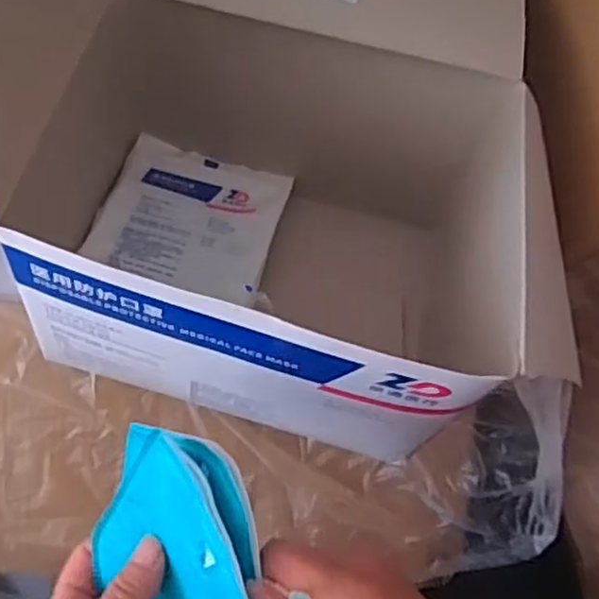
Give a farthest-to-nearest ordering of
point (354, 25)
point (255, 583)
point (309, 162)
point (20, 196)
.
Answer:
point (309, 162)
point (354, 25)
point (20, 196)
point (255, 583)

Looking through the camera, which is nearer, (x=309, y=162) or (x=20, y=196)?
(x=20, y=196)

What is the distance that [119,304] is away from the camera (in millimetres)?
352

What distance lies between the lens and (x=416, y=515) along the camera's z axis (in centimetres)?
56.1

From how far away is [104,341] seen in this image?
0.406m

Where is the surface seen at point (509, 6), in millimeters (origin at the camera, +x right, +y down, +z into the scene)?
(138, -195, 450)

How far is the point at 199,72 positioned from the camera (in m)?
0.490

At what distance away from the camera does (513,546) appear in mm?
554

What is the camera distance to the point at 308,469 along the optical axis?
21.19 inches

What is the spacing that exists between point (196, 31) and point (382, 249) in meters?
0.219

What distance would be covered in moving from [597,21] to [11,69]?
37.1cm

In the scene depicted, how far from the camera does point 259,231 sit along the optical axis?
1.679ft

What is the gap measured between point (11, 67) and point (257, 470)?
1.131 feet

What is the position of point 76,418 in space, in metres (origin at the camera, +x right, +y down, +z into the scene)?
(-0.168, 0.088, 0.504)

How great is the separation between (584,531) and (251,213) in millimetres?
377

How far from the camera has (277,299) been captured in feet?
1.763

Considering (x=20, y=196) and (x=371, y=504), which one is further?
(x=371, y=504)

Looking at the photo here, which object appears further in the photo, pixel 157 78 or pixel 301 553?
pixel 157 78

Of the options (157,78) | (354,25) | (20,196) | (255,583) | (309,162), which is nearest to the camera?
(255,583)

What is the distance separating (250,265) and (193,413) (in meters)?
0.119

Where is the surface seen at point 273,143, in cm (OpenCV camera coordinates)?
(-2.2, -12.7, 53.8)

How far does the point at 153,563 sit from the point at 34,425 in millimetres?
225

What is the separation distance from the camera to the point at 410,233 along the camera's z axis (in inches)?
21.12
